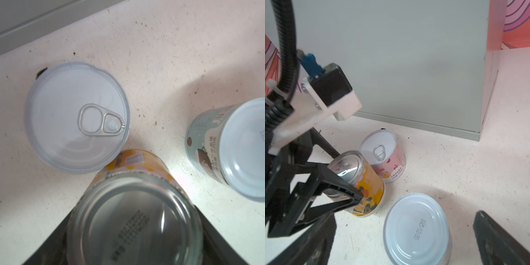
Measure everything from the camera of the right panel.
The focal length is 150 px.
Q1. Are you pointing at the pale-labelled tin at (417, 235) closely enough that the miss is under 4 cm? Return JSON.
A1. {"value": false}

Q2. How far must the jaws travel forward to reach the level of the pale-labelled tin at (417, 235)? Answer in cm. Return JSON.
A2. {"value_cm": 3.9}

